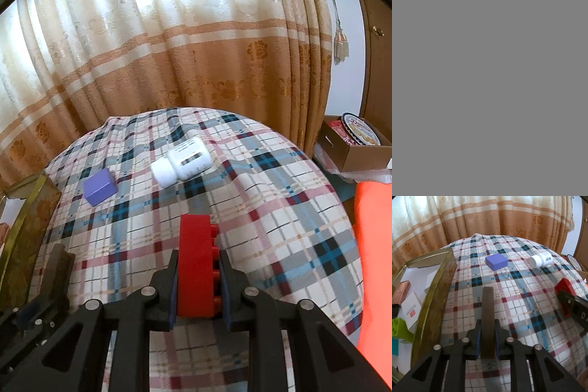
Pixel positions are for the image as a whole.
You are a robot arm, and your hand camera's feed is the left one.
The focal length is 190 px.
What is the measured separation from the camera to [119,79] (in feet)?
1.34

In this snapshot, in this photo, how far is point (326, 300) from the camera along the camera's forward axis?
0.263 feet

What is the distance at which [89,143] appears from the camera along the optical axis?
1.043ft

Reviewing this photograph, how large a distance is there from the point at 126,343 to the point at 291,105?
70.4cm

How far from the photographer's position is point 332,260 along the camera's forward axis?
95 mm

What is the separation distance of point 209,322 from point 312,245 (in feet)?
0.28

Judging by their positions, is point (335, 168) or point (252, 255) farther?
point (335, 168)

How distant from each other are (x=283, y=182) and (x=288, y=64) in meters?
0.54

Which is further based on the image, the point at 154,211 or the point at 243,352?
the point at 154,211

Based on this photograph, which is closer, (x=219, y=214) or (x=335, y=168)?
(x=219, y=214)

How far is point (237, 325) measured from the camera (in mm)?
62

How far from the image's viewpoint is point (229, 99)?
1.878ft

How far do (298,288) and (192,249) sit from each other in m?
0.07

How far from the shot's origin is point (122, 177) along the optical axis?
0.730 feet

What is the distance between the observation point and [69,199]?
227 millimetres

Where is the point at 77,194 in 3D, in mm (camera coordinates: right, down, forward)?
(-169, -4, 227)

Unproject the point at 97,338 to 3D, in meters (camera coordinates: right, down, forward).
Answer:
(-0.038, 0.053, 0.047)
